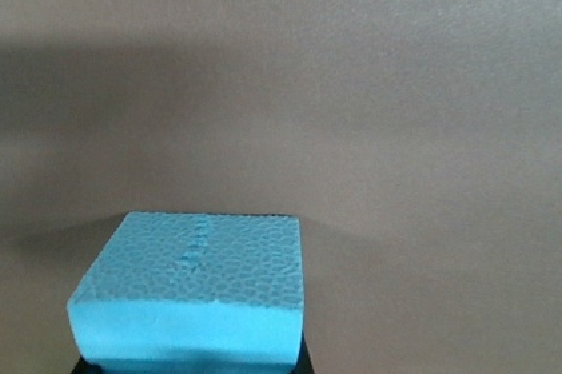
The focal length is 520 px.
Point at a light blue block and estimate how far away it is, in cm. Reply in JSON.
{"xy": [186, 307], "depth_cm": 12.0}
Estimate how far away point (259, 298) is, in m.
0.122
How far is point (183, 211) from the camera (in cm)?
18.1
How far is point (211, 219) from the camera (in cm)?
17.3
